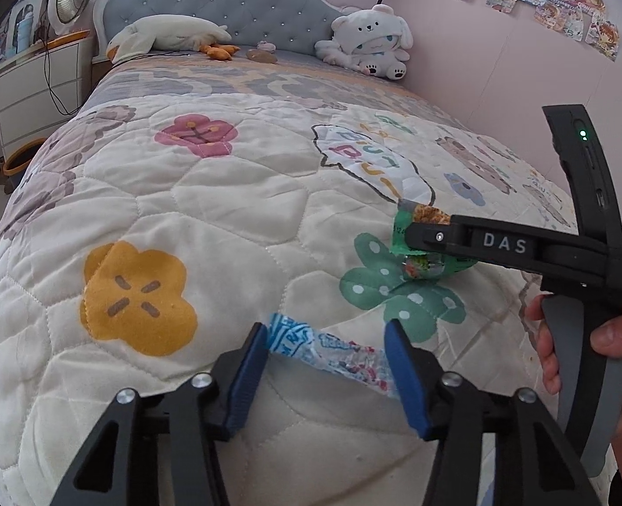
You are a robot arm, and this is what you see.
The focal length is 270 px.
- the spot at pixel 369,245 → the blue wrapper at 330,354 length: 10.2 cm
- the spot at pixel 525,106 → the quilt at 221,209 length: 172.5 cm
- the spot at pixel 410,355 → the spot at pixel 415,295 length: 9.0 cm
